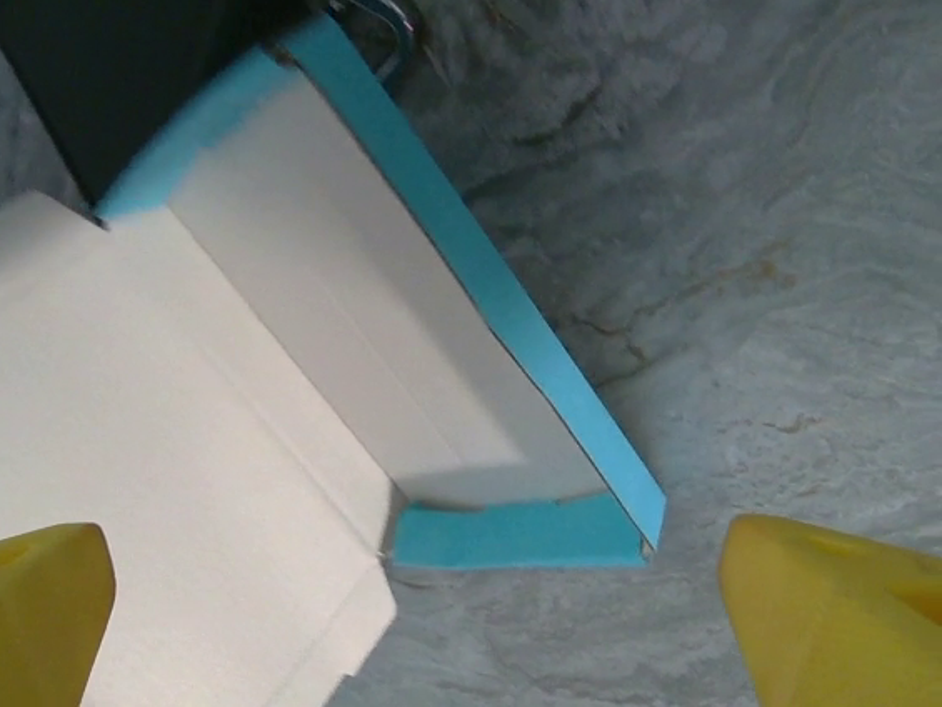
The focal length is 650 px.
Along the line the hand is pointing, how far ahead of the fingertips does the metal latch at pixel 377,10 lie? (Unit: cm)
about 20.4 cm

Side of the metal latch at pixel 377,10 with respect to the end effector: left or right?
left

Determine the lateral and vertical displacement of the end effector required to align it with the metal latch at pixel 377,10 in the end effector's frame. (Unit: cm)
1.3 cm to the left, then 6.9 cm up

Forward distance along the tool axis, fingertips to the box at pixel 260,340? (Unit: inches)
about 7.2 in

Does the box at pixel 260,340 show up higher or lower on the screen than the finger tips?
higher

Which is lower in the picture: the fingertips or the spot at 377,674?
the spot at 377,674

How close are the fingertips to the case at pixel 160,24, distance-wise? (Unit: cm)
about 25.9 cm

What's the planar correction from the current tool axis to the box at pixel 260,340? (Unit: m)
0.066 m to the left, then 0.063 m down

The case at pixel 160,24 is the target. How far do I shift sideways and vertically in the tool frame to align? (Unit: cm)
10.5 cm to the left, then 6.4 cm up

